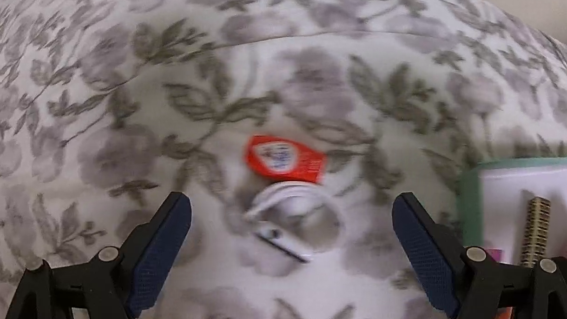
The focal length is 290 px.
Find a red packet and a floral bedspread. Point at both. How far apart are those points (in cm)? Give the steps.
Red packet: pixel (273, 157), depth ≈ 17.8 cm
Floral bedspread: pixel (114, 79), depth ≈ 22.2 cm
Difference in the image plane ≈ 16.0 cm
Depth difference = 22.2 - 17.8 = 4.4 cm
Total distance = sqrt(difference in the image plane^2 + depth difference^2) = sqrt(16.0^2 + 4.4^2) = 16.6 cm
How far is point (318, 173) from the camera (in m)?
0.175
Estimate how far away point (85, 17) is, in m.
0.257
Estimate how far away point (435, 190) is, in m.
0.187
